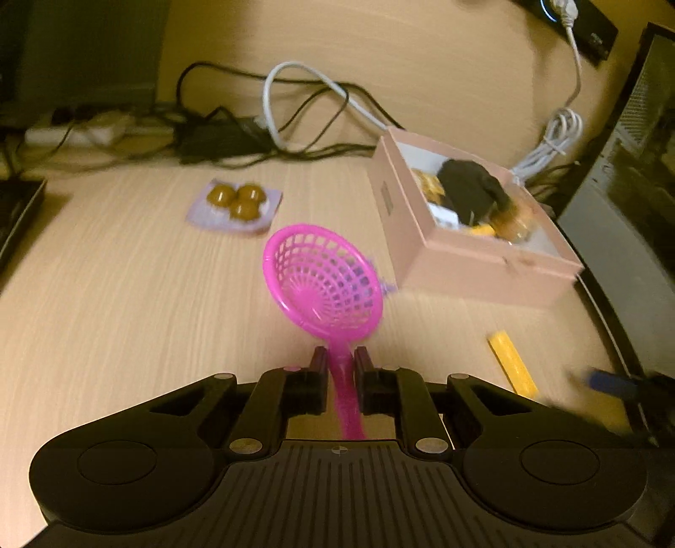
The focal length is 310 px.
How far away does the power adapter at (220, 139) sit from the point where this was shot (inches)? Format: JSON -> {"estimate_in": 11.7}
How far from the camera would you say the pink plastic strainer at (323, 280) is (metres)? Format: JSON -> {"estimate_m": 0.175}
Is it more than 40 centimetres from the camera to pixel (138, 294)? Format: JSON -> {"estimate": false}
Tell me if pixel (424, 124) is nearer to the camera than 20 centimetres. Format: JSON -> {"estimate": false}
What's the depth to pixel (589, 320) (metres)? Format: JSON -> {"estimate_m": 0.312}
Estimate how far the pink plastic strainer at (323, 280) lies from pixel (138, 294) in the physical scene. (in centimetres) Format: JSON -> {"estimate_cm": 12.7}
